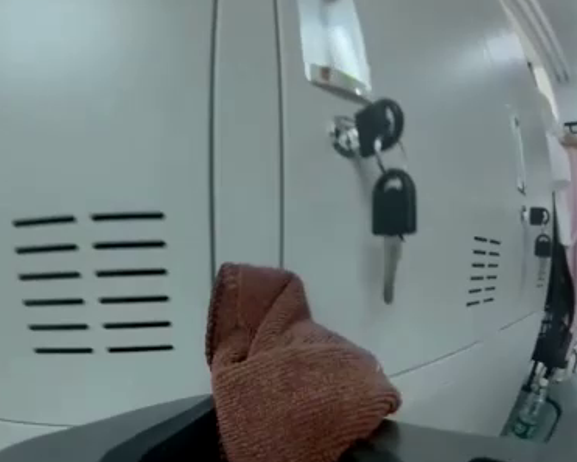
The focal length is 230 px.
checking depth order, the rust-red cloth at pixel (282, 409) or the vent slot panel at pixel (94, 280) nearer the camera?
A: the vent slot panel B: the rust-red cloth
B
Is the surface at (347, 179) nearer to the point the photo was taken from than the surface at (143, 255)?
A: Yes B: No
B
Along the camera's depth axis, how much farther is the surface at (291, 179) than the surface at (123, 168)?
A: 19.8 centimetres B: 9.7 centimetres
B
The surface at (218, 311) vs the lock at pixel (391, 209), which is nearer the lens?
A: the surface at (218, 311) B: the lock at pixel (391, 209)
A
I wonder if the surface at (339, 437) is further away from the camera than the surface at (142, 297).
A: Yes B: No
B
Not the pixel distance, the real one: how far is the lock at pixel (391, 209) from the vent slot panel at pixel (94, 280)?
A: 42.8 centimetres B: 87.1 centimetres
A
